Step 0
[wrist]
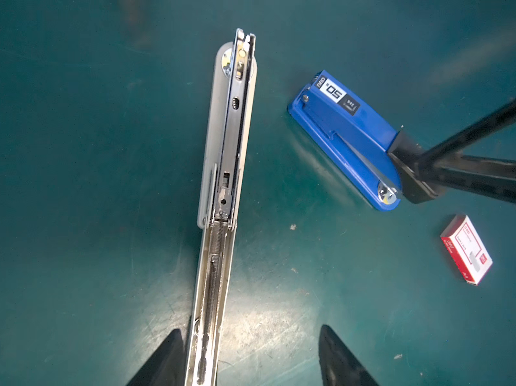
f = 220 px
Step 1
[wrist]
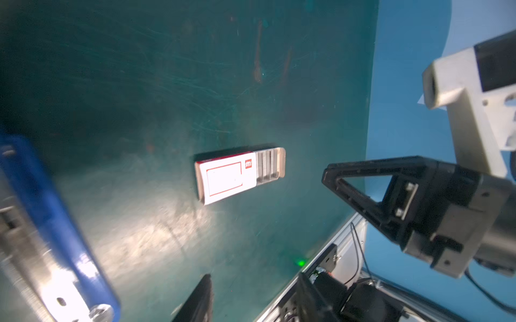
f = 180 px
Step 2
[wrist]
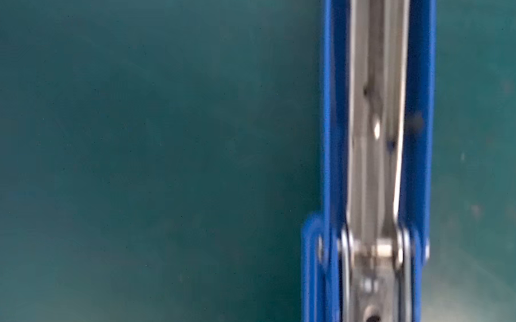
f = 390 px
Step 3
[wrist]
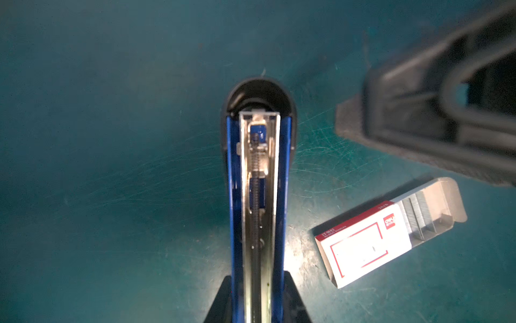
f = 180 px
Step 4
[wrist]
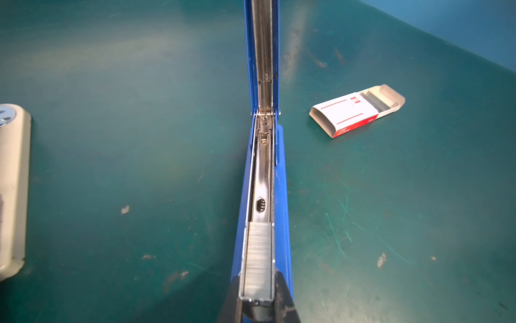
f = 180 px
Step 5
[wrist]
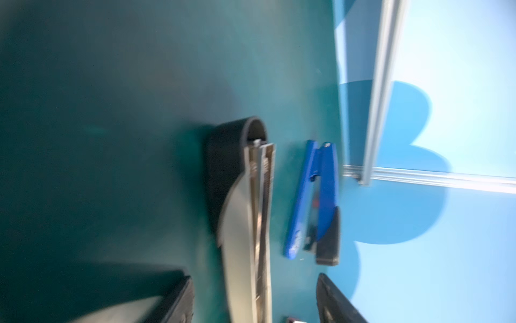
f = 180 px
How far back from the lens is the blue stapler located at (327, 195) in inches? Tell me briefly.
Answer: Estimated at 8.7 inches.
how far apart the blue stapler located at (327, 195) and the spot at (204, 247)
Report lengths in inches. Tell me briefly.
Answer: roughly 6.6 inches
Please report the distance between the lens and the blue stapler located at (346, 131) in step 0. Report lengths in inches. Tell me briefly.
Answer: The depth is 7.7 inches.
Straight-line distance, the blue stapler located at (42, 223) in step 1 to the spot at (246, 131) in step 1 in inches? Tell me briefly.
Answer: Estimated: 6.9 inches.
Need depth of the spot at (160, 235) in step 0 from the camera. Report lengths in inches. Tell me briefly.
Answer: 6.7 inches or so.
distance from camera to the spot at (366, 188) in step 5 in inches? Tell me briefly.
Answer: About 26.8 inches from the camera.
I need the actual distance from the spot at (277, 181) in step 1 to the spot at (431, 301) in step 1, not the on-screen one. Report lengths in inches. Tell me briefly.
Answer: Somewhere around 24.7 inches.
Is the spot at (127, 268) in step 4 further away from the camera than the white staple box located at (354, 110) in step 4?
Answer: no
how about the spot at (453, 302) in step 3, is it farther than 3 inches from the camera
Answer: yes
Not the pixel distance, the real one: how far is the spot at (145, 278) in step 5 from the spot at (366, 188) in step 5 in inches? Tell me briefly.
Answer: Just about 30.2 inches.
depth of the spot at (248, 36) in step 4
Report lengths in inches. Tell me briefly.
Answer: It's about 3.7 inches away.
